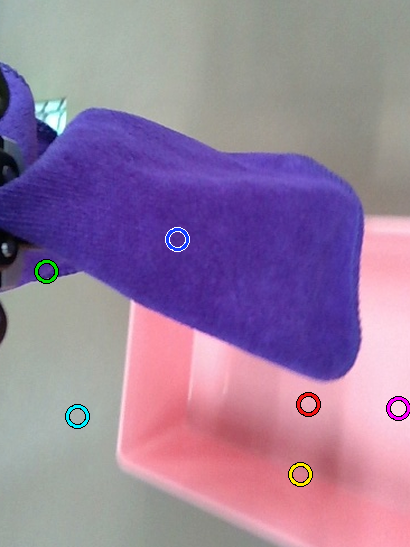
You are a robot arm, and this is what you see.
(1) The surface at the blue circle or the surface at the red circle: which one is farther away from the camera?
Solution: the surface at the red circle
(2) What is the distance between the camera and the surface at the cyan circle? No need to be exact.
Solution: 24in
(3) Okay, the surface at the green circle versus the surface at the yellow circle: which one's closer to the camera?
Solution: the surface at the green circle
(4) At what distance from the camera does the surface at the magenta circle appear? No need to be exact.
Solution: 15in
